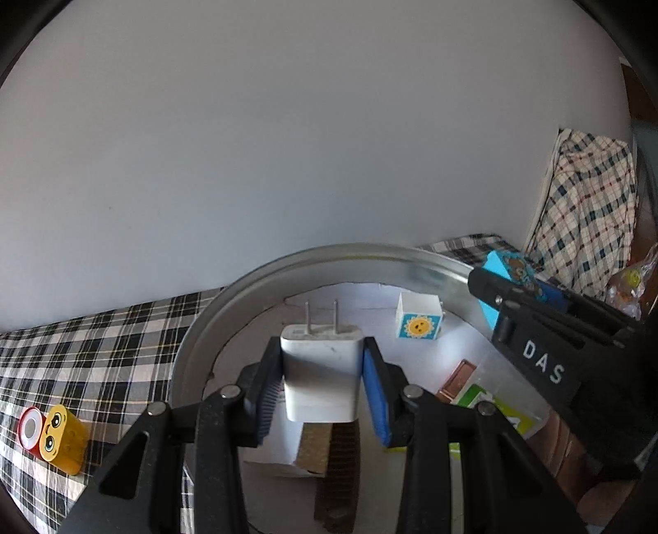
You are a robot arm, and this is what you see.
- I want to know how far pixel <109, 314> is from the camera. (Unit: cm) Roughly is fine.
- About 25 centimetres.
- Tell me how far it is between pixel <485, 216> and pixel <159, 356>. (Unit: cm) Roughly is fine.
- Around 53 centimetres.
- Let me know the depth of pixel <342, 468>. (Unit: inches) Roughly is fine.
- Roughly 5 inches from the viewpoint.
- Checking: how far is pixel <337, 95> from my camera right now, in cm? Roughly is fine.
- It's about 22 centimetres away.
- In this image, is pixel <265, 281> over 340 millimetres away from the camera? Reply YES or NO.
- NO.
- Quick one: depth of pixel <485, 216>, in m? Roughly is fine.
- Somewhere near 0.38 metres.
